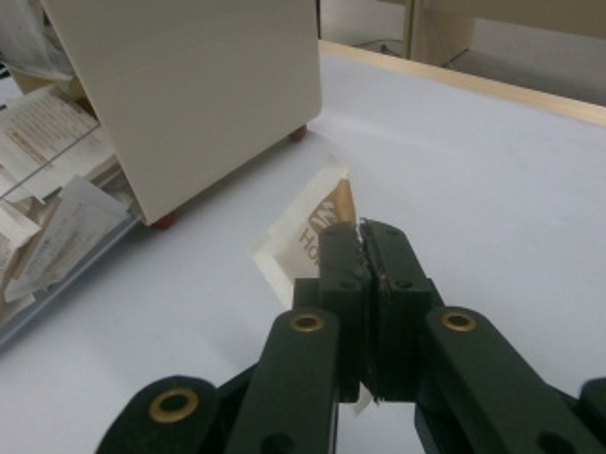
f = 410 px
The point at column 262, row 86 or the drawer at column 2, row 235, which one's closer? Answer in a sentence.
The drawer at column 2, row 235 is the nearer one.
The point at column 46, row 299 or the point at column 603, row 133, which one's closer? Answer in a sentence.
The point at column 46, row 299 is the nearer one.
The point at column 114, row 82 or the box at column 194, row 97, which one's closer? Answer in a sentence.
The point at column 114, row 82 is the nearer one.
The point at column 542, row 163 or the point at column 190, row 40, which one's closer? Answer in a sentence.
The point at column 190, row 40 is the nearer one.
